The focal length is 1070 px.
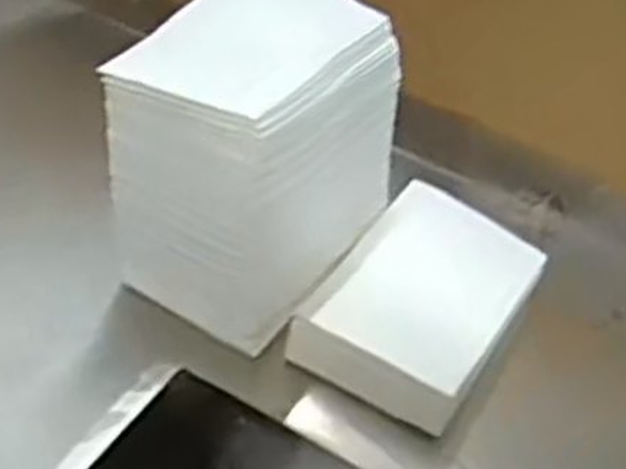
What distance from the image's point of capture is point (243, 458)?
53.0cm

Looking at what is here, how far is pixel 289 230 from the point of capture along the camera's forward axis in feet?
1.318

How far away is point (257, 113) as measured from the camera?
14.06 inches

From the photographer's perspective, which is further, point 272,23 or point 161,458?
point 161,458

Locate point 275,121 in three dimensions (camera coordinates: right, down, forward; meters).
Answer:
(-0.013, -0.039, 0.363)

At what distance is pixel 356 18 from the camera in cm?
41.5

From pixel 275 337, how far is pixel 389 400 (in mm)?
51

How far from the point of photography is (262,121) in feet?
1.172

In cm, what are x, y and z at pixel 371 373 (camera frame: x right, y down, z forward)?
(2.2, 5.2, 40.5)

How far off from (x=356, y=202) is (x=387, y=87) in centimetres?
5.2

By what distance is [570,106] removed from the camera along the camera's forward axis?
474 mm

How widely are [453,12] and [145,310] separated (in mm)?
188

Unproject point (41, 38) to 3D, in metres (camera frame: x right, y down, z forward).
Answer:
(-0.151, -0.109, 0.587)

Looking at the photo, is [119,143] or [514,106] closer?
[119,143]

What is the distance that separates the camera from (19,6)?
23.24 inches

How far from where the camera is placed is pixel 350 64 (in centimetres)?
39.8

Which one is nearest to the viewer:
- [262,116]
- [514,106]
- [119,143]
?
[262,116]

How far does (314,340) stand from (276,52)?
0.359 ft

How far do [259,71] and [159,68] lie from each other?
1.40 inches

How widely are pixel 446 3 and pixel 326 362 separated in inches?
6.82

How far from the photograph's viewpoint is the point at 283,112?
36.6cm

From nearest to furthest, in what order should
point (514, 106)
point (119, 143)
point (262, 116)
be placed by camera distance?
point (262, 116), point (119, 143), point (514, 106)

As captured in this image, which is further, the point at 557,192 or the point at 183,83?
the point at 557,192
